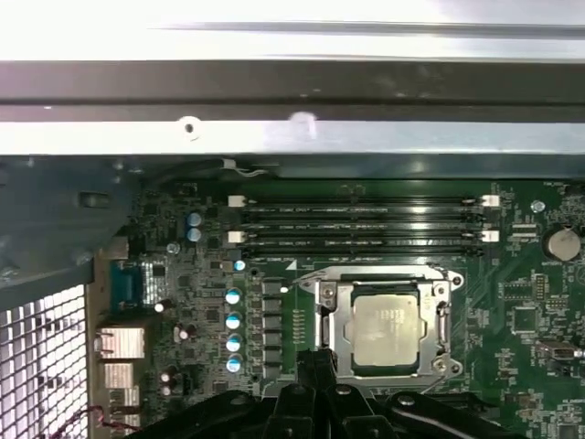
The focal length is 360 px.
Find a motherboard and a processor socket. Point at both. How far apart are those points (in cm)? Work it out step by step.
Motherboard: at (441, 287), depth ≈ 22.0 cm
Processor socket: at (382, 315), depth ≈ 21.7 cm
Gap across the image ≈ 4.0 cm
Depth gap = 22.0 − 21.7 = 0.3 cm
Distance = √(gap across the image² + depth gap²) = √(4.0² + 0.3²) = 4.0 cm
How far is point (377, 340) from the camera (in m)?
0.218
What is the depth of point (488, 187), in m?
0.225
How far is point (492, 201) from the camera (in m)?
0.208
